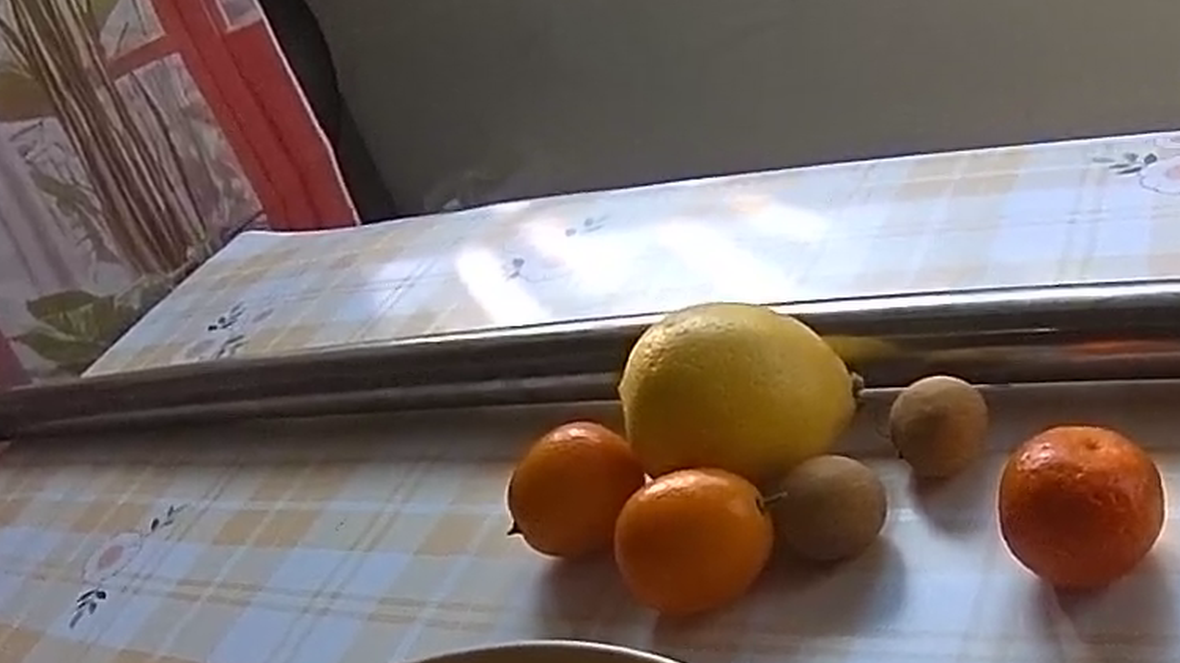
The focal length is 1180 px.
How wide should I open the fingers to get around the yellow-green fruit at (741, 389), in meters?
0.062 meters.
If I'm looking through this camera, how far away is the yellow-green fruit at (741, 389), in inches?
12.0 inches.
